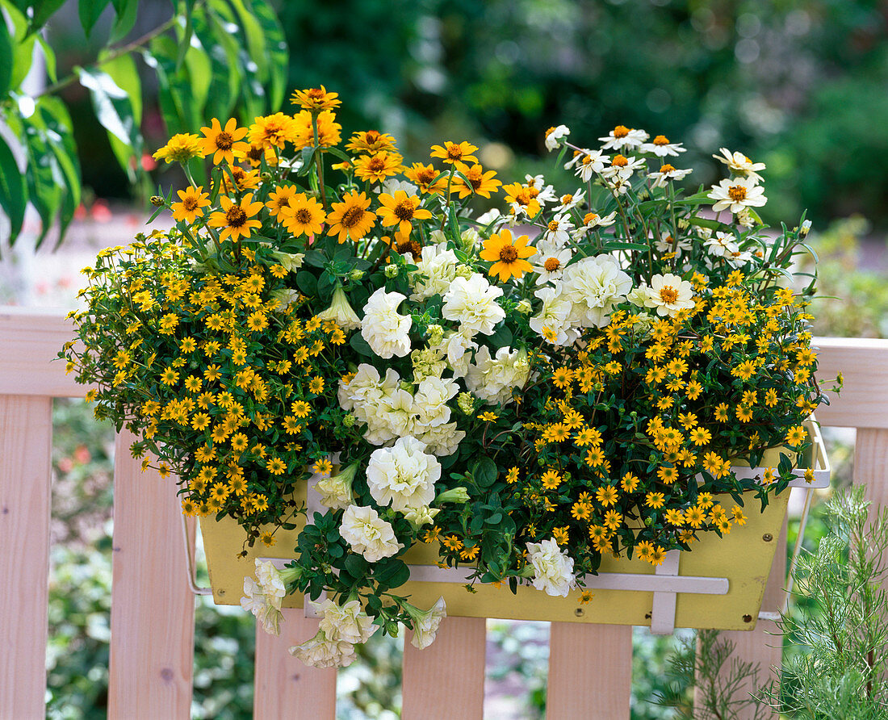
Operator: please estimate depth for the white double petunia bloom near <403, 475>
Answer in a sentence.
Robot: The camera is separated from the white double petunia bloom near <403, 475> by 98.2 cm.
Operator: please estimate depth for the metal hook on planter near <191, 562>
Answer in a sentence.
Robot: The camera is separated from the metal hook on planter near <191, 562> by 119.6 cm.
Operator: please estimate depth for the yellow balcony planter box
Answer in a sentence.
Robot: The camera is separated from the yellow balcony planter box by 108.5 cm.
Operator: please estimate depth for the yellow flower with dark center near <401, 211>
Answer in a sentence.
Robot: The camera is separated from the yellow flower with dark center near <401, 211> by 100.8 cm.
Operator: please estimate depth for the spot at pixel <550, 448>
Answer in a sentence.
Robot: The camera is separated from the spot at pixel <550, 448> by 102.1 cm.
